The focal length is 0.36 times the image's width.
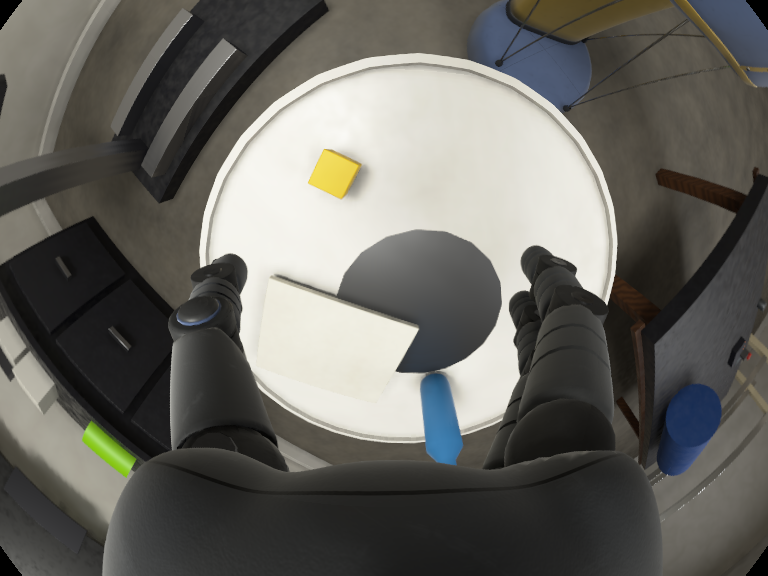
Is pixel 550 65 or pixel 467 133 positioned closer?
pixel 467 133

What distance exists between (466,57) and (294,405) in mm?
1456

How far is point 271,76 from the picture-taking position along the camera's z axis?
35.29 inches

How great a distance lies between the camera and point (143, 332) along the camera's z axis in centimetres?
114.7

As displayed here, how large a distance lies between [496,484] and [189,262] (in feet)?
5.585

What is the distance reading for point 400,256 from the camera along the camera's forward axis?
0.524 metres

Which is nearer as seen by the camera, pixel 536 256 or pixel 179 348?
pixel 179 348

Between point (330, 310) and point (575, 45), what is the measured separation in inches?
53.31

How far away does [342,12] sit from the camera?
761mm

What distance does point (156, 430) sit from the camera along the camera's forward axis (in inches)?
35.72

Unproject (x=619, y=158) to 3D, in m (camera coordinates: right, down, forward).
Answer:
(1.254, -0.690, 0.993)

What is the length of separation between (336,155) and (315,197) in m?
0.115

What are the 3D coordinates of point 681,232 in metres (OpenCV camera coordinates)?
(2.117, -0.395, 1.134)

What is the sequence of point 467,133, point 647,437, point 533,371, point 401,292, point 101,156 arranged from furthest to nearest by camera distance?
point 647,437 → point 101,156 → point 401,292 → point 467,133 → point 533,371

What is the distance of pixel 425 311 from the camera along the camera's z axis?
57.9 cm

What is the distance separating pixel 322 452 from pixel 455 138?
250.2 centimetres

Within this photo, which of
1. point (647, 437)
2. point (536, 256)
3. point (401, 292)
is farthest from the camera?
point (647, 437)

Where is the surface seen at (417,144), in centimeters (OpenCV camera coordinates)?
(5.7, -24.4, 42.8)

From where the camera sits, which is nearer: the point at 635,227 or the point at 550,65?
the point at 550,65

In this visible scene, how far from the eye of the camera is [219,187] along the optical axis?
0.443 m

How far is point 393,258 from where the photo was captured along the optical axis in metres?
0.526

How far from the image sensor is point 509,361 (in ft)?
2.127

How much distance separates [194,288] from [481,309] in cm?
55.7
